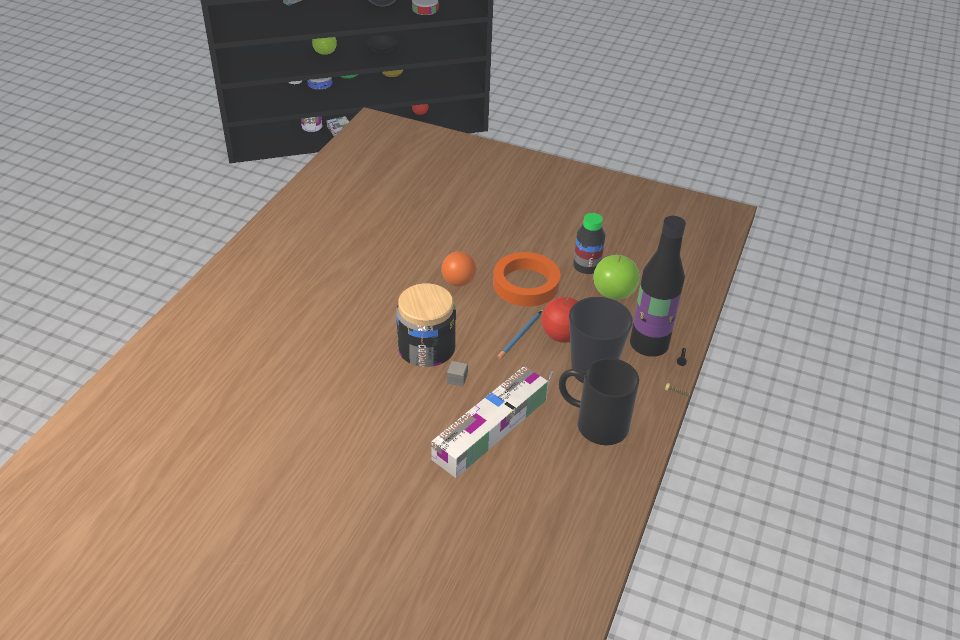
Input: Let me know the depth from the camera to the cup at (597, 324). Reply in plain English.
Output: Looking through the camera, the cup at (597, 324) is about 1.4 m away.
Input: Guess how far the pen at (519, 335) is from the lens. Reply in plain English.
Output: The camera is separated from the pen at (519, 335) by 1.5 m.
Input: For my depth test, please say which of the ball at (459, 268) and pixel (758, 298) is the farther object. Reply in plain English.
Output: In this photo, of the ball at (459, 268) and pixel (758, 298), the more distant one is pixel (758, 298).
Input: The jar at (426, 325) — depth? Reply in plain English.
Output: In camera coordinates, the jar at (426, 325) has a depth of 1.4 m.
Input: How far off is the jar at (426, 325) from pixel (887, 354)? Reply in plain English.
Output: The vector from pixel (887, 354) to the jar at (426, 325) has a length of 1.7 m.
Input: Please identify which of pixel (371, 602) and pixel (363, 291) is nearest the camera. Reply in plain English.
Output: Depth-wise, of pixel (371, 602) and pixel (363, 291), the nearer is pixel (371, 602).
